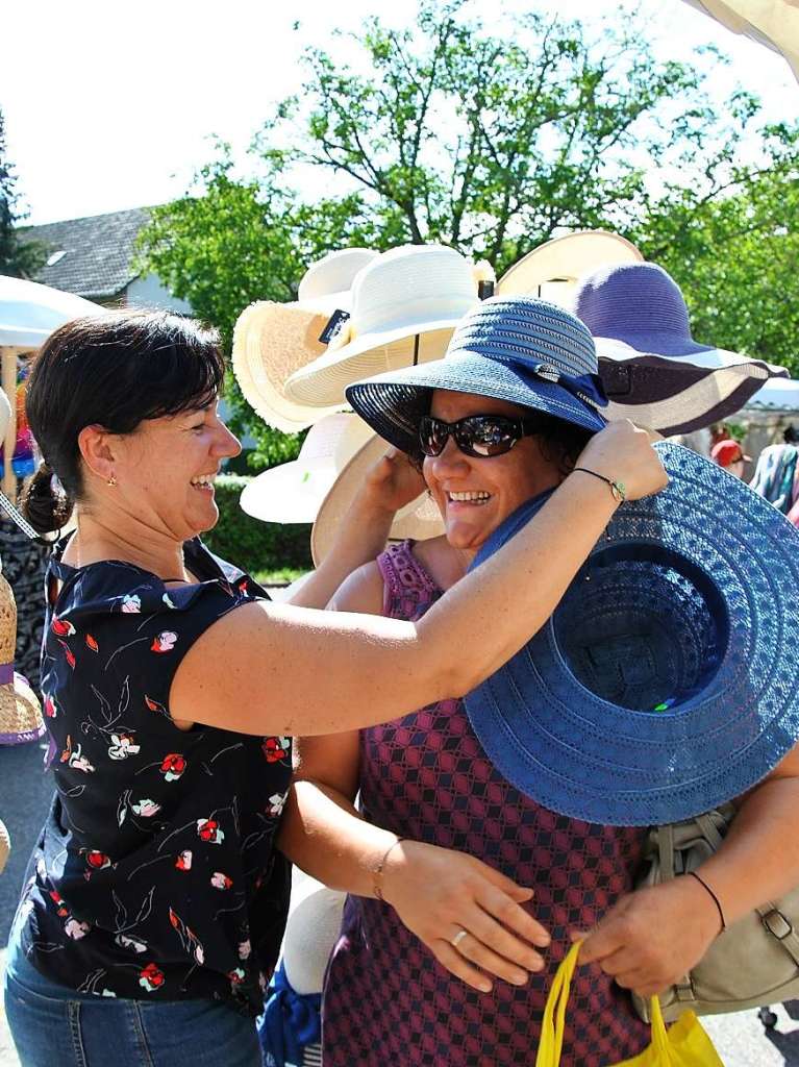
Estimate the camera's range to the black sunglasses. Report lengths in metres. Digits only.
1.5
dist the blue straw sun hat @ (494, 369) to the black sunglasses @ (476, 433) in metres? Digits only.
0.1
